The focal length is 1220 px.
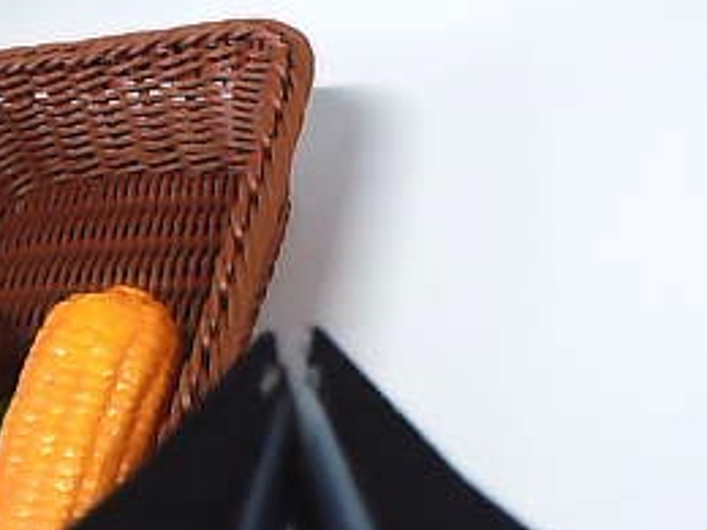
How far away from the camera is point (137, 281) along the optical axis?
478 millimetres

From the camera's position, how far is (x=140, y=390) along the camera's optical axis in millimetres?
373

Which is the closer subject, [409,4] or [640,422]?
[640,422]

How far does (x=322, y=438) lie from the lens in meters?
0.106

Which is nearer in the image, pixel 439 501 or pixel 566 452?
pixel 439 501

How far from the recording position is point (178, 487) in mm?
95

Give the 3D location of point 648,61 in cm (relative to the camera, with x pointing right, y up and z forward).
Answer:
(11.8, 8.2, 49.1)

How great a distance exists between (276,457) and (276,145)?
318mm

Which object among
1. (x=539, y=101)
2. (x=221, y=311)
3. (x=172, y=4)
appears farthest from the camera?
(x=172, y=4)

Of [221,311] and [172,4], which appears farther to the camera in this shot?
[172,4]

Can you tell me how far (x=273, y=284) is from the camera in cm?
47.3

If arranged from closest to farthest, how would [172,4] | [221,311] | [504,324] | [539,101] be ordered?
1. [221,311]
2. [504,324]
3. [539,101]
4. [172,4]

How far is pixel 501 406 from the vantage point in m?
0.410

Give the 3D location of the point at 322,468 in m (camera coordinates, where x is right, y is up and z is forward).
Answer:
(-0.003, -0.017, 0.105)

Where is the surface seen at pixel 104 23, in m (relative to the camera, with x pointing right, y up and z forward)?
(-0.130, 0.126, 0.626)

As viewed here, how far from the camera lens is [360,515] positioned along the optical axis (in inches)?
3.65

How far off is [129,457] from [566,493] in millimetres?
132

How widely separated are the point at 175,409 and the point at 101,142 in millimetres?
189

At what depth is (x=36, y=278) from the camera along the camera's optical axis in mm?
496

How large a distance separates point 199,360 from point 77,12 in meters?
0.337

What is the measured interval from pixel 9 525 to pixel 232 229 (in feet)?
0.366

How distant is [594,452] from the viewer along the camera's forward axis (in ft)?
1.280

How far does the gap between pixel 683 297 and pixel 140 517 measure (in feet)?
1.143
